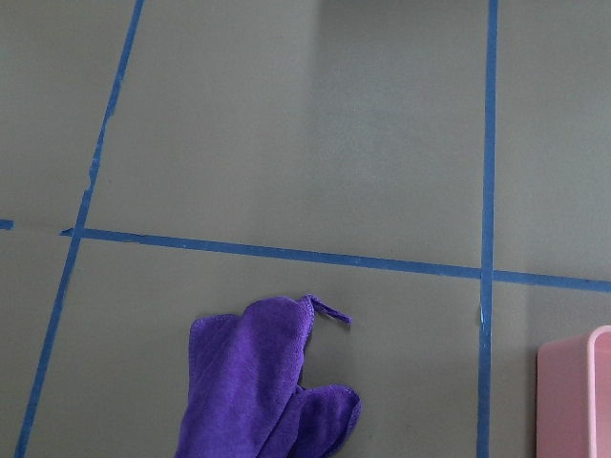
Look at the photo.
Between the surface at (159, 348) and the surface at (237, 240), what's the distance?
a) 6.6 centimetres b) 41.2 centimetres c) 22.4 centimetres d) 12.2 centimetres
d
Say the depth of the surface at (237, 240).
a) 25.3 centimetres b) 8.9 centimetres c) 15.0 centimetres d) 42.8 centimetres
d
Find the distance between the surface at (370, 341) and the camera.
a) 39.6 centimetres b) 18.0 centimetres c) 26.7 centimetres d) 58.8 centimetres
a
depth of the surface at (493, 217)
a) 28.2 centimetres b) 41.5 centimetres c) 19.1 centimetres
b
How far is the surface at (159, 348) from where the picture was taken?
a) 40.8 centimetres b) 16.0 centimetres c) 10.0 centimetres d) 25.6 centimetres
a
